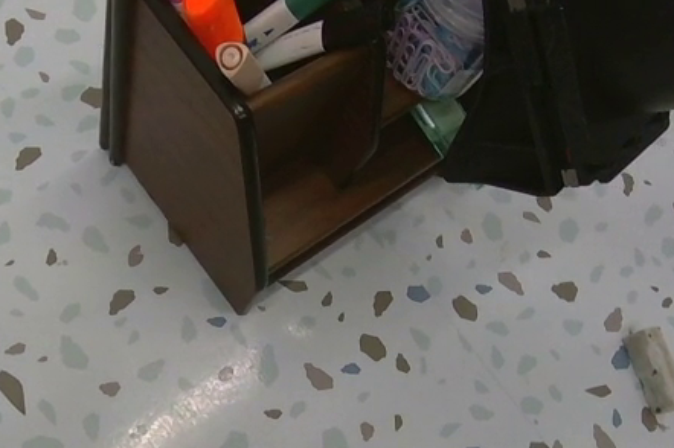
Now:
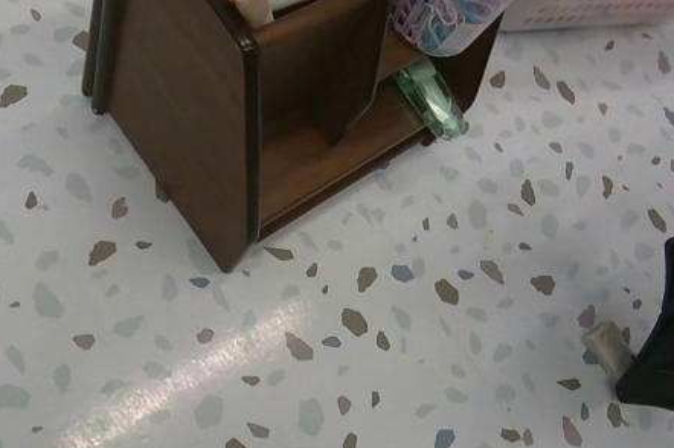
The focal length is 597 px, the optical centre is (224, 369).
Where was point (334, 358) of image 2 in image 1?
[354, 385]
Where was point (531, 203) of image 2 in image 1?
[547, 209]
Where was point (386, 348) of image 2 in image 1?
[406, 370]
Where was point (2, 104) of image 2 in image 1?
[18, 167]
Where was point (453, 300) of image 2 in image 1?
[472, 316]
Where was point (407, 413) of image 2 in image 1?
[432, 434]
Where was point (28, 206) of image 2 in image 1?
[48, 263]
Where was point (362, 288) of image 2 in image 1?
[378, 313]
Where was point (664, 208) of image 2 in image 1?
out of view
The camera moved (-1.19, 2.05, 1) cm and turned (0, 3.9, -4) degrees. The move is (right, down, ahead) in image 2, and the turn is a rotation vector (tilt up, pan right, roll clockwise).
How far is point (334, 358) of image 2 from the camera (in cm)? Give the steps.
In image 1: (354, 385)
Lens distortion: small
Corrected for the turn = (354, 385) rotated by (0, -3.9, 4) degrees = (311, 392)
Parallax in y = 392 - 358 = 34 px
Pixels from centre = 392 - 369 = 23 px
Depth = (focal length × move down - pixels from centre × move ahead) / parallax = (597 × 2.05 - 23 × 1) / 34 = (1223.85 - 23) / 34 = 1200.85 / 34 = 35.3 cm
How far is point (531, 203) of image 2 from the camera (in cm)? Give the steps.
In image 1: (547, 209)
Lens distortion: small
Corrected for the turn = (547, 209) rotated by (0, -3.9, 4) degrees = (506, 235)
Parallax in y = 235 - 203 = 32 px
Pixels from centre = 235 - 369 = -134 px
Depth = (focal length × move down - pixels from centre × move ahead) / parallax = (597 × 2.05 - (-134) × 1) / 32 = (1223.85 - (-134)) / 32 = 1357.85 / 32 = 42.4 cm
